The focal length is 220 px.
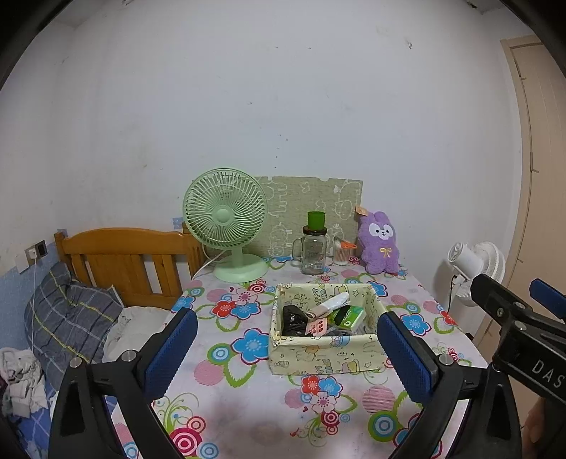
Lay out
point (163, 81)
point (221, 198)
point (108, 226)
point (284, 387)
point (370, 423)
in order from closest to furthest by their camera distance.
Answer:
point (370, 423), point (284, 387), point (221, 198), point (163, 81), point (108, 226)

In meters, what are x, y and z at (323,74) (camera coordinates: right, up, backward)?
(0.136, 0.544, -0.616)

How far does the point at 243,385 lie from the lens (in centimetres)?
29.2

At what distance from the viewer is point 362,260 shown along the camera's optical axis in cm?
76.3

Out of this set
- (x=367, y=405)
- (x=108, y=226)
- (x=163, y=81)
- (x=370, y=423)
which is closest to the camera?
(x=370, y=423)

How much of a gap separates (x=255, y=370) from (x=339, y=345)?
16.0 centimetres

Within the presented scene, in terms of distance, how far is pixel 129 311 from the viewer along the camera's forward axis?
1.950 ft

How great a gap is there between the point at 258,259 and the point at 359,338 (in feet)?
1.603

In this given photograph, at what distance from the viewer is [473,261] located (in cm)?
62.6

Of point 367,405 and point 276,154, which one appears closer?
point 367,405

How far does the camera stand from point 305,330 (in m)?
0.360

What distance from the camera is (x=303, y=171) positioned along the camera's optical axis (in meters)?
0.724

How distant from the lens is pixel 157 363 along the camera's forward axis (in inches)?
2.41

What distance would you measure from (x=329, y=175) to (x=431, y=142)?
459 millimetres

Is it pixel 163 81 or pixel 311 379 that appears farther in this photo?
pixel 163 81

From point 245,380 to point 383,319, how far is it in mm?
315

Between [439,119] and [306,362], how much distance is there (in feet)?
3.165

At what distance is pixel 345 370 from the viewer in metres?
0.303

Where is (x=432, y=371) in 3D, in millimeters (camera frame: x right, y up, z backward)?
(54, -49, -52)

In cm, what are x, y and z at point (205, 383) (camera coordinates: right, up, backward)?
(-13.4, -25.7, -28.7)

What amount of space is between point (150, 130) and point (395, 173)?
0.926m

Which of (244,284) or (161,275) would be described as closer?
(244,284)

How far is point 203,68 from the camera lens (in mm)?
597
